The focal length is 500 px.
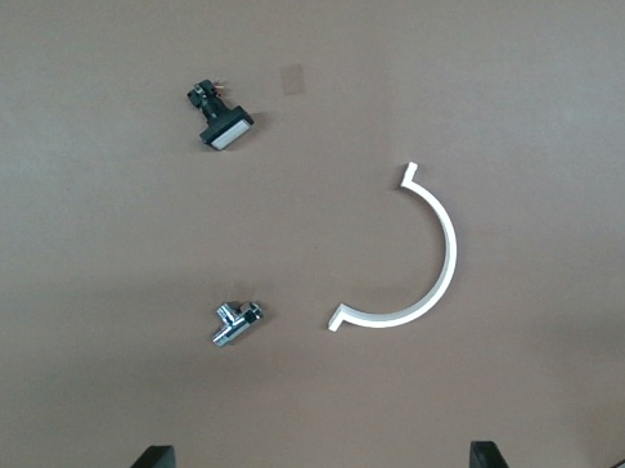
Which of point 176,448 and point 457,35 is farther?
point 176,448

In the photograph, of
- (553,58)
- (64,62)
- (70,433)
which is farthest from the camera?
(70,433)

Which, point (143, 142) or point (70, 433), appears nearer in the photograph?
point (143, 142)

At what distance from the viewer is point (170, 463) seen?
14.8 centimetres

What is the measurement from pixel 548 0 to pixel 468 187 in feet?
0.659

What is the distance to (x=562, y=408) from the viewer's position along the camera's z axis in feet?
1.737

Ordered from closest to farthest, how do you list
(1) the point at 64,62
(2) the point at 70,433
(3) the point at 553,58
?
(3) the point at 553,58, (1) the point at 64,62, (2) the point at 70,433

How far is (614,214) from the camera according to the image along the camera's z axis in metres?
0.507

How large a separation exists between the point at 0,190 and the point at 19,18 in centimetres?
17.5

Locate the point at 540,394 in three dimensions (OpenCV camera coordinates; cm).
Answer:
(25.7, 18.0, 53.0)

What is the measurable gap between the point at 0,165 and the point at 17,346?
19.7 cm

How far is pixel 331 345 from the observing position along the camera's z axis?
54.3 cm

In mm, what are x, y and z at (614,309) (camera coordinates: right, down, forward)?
(332, 82, 515)

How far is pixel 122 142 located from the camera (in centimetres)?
54.1

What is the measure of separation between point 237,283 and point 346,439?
8.48 inches

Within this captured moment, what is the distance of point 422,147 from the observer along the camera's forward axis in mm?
517

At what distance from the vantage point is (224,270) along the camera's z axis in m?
0.545

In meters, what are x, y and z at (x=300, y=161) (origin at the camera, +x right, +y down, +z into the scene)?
(-0.012, -0.075, 0.528)

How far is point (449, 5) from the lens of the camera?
50.4 cm

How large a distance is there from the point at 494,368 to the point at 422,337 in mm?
89

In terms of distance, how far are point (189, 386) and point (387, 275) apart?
253 mm

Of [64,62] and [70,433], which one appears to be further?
[70,433]

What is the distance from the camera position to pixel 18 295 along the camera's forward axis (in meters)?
0.565
